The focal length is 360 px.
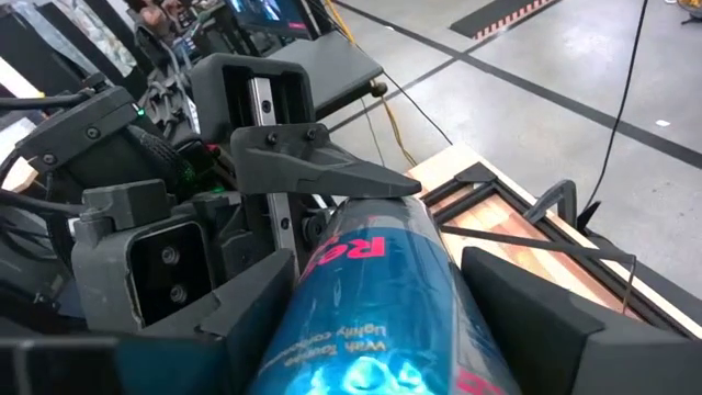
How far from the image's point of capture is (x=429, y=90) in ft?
8.48

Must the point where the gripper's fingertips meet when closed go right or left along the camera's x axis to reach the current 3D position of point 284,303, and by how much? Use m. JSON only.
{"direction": "left", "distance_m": 0.027}

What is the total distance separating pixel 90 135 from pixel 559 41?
112.89 inches

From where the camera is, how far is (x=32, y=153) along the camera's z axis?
18.3cm

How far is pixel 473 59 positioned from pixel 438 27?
78.4 cm

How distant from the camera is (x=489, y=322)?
9.0cm

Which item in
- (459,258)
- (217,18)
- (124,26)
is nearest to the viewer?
(459,258)

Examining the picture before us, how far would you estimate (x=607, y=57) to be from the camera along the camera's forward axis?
6.791ft

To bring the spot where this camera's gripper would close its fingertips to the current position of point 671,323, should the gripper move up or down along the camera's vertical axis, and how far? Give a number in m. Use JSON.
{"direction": "down", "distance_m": 0.128}

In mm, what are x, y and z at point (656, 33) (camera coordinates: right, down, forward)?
(1784, -961, 2037)

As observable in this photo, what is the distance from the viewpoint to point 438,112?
2.35 meters

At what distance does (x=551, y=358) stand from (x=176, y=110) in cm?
38.4

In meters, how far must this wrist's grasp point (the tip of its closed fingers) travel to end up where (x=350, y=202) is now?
0.03

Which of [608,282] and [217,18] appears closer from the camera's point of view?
[608,282]

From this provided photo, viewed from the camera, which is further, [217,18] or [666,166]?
[217,18]

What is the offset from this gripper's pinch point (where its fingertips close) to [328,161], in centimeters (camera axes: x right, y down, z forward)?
(-2.0, -3.7, 6.3)

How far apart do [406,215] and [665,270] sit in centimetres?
155.9

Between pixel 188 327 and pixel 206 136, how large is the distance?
11.9cm

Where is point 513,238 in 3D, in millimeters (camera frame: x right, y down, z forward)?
(187, 44, 401)

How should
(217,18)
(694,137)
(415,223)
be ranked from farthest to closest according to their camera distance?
(217,18) > (694,137) > (415,223)

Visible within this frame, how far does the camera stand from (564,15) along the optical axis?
8.350 ft

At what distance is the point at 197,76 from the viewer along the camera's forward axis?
0.16 metres

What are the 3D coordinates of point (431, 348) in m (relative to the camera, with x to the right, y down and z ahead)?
(0.014, 0.025, 0.059)

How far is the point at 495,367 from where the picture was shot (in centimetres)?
6.2

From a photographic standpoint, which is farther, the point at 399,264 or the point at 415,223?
the point at 415,223

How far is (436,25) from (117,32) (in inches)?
148.62

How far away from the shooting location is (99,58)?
427.1 cm
